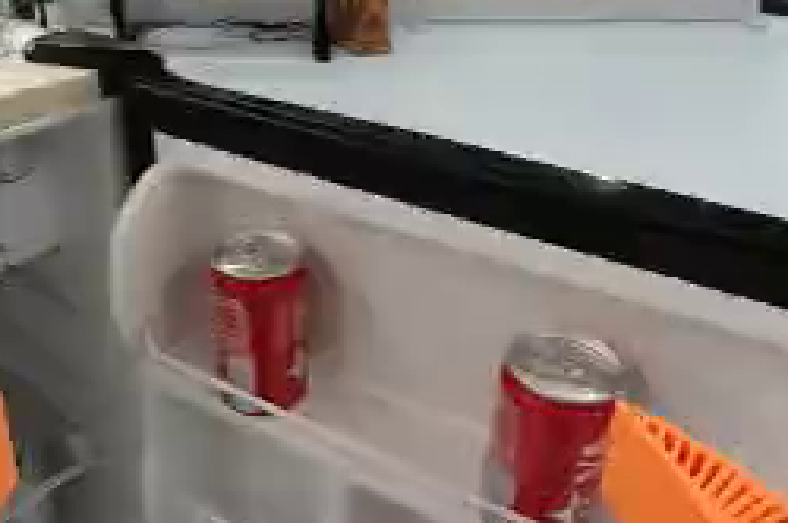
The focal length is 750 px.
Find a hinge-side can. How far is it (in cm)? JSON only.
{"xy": [256, 319], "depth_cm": 42.4}
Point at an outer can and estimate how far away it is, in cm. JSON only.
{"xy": [553, 439], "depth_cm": 35.2}
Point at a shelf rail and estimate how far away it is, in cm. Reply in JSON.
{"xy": [348, 452], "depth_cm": 42.9}
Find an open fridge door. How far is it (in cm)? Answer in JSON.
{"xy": [540, 206], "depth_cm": 35.6}
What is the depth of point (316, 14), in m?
3.289
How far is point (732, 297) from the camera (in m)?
0.319
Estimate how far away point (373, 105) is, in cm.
279.8
